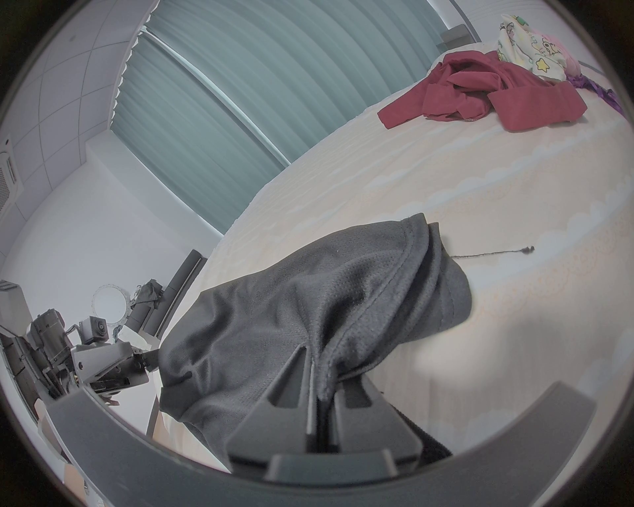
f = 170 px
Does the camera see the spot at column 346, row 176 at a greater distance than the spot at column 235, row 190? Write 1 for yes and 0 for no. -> 0
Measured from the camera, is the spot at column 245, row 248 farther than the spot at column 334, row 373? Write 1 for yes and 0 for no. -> 1
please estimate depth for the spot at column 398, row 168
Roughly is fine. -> about 186 mm
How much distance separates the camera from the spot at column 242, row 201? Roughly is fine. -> about 1881 mm
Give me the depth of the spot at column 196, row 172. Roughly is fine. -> about 1624 mm
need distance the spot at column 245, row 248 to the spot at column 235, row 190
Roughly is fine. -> about 1713 mm
